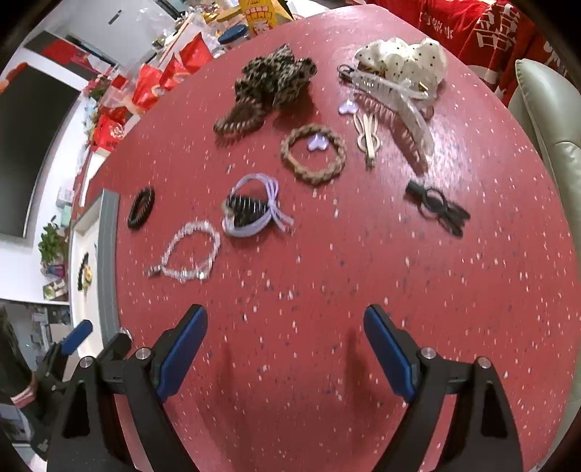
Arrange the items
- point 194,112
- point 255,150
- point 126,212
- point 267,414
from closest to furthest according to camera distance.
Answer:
point 267,414 < point 255,150 < point 194,112 < point 126,212

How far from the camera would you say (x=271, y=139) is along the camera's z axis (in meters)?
0.194

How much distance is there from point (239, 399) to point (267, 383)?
3.8 cm

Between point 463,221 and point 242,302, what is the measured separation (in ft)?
0.604

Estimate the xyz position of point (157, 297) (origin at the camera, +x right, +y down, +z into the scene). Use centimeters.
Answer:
(-14.5, 5.6, 22.0)

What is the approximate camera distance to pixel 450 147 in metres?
0.131

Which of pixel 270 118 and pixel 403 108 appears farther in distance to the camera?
pixel 270 118

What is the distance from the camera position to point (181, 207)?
224 millimetres

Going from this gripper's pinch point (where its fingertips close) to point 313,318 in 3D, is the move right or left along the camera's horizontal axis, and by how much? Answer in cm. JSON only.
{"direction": "right", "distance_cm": 2.0}

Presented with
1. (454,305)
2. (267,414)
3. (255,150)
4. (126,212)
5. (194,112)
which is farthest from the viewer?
(126,212)

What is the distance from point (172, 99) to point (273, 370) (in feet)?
1.401

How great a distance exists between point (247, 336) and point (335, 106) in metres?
0.220

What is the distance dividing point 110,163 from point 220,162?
36.7 centimetres

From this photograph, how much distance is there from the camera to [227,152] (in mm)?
212

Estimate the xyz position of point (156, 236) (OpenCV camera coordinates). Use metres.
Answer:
(-0.152, -0.013, 0.235)

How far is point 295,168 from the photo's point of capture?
0.566 ft

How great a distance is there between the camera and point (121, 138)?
5.264 feet

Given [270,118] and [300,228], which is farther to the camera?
[270,118]

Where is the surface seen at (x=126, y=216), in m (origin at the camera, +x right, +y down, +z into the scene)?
(-0.240, -0.047, 0.276)

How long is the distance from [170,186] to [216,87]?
16.0 cm

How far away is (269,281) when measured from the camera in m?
0.172

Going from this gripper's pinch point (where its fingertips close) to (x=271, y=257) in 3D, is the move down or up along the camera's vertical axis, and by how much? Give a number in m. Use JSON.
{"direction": "up", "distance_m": 0.029}

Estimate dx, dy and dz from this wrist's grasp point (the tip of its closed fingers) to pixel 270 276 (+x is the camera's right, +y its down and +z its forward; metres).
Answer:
(-0.012, -0.014, 0.043)

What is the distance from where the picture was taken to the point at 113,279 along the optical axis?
0.261m

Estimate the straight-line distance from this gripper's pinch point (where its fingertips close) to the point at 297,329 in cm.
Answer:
3.8

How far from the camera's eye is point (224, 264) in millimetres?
190
